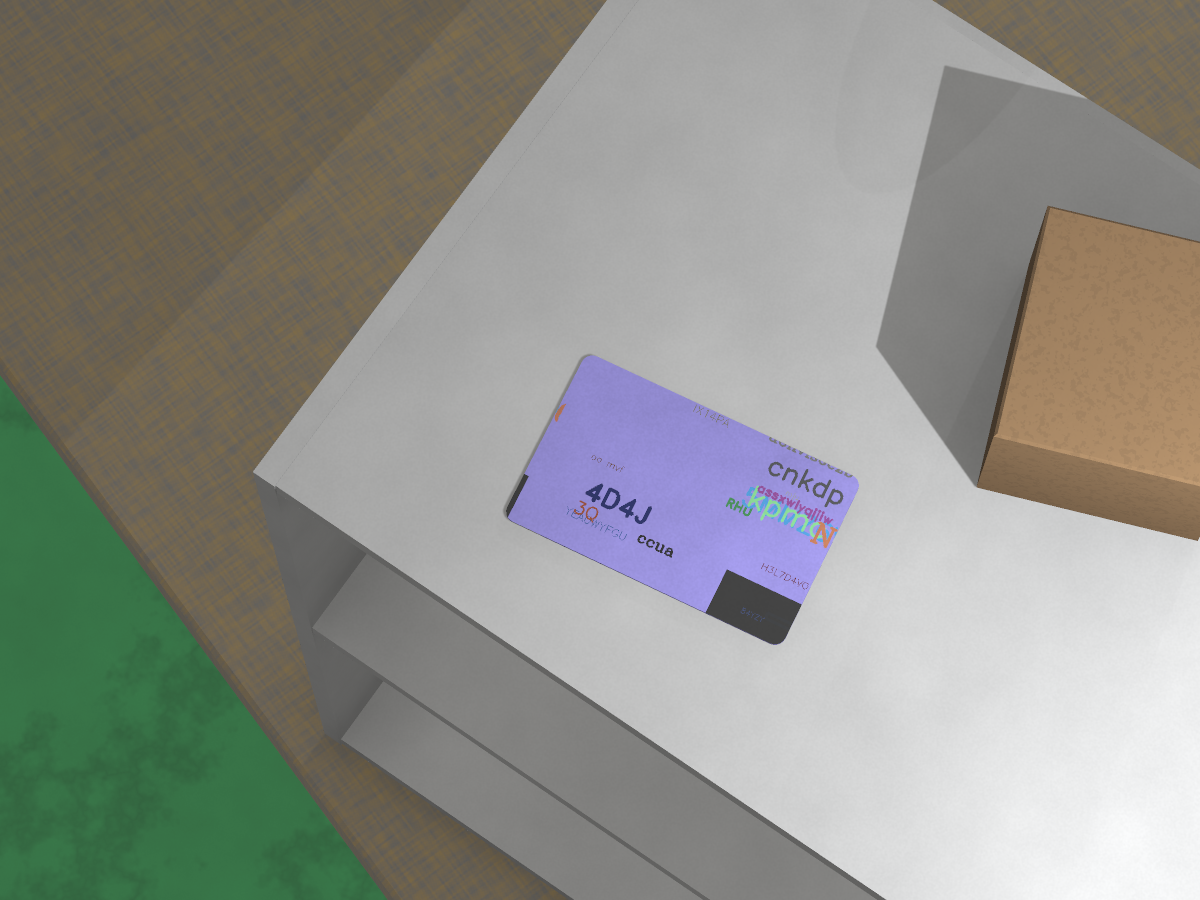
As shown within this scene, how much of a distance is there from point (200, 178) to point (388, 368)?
0.39 metres

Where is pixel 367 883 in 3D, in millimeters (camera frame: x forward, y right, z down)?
(2209, -128, 239)

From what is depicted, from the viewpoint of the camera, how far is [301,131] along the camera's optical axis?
1.50m

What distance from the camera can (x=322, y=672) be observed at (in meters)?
1.33

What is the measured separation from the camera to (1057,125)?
1153 millimetres

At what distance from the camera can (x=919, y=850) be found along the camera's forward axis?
42.98 inches

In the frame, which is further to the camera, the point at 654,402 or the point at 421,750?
the point at 421,750

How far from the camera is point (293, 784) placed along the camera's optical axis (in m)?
2.23

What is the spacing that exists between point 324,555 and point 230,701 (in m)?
1.02

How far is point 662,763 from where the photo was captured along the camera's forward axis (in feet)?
4.14

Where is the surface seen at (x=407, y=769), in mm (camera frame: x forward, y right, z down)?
(1426, -69, 114)

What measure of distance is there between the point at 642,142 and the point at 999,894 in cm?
23.9

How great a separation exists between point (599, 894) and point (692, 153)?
0.36 m

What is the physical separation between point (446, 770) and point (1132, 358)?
0.42 m

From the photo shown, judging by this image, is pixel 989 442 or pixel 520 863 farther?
pixel 520 863

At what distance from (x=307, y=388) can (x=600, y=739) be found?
0.861 feet

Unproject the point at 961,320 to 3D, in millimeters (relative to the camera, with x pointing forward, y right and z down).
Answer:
(1136, 103, -37)

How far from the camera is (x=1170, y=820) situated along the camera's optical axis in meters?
1.09

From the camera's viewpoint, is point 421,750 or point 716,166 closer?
point 716,166

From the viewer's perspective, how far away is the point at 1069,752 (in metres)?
1.10

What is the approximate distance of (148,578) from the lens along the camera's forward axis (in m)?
2.26
